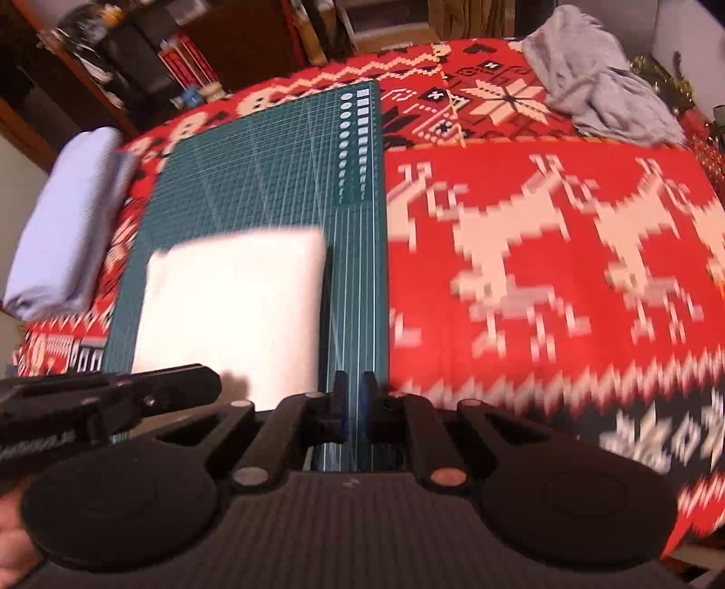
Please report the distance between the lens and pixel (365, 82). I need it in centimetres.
Approximately 32.9 cm.
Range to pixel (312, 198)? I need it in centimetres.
I'd say 27.8 cm.
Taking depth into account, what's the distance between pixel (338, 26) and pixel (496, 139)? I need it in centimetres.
About 147.4 cm, straight-line.
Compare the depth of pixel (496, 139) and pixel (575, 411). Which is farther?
Probably pixel (496, 139).
